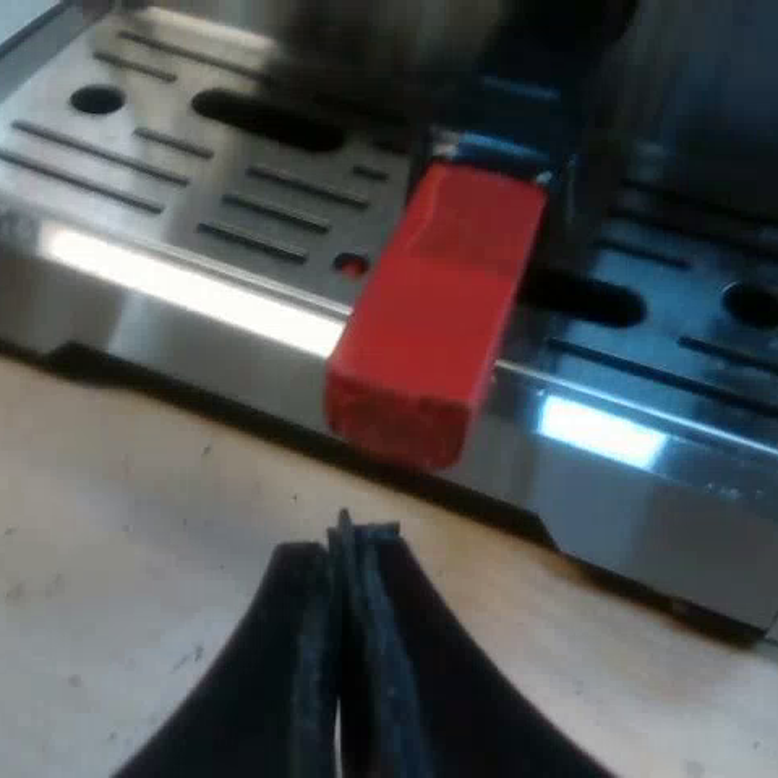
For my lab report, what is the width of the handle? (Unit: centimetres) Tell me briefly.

To fit around the handle, the fingers should spread 2.1 cm.

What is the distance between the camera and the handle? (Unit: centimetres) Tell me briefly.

Looking through the camera, the handle is about 13.7 cm away.

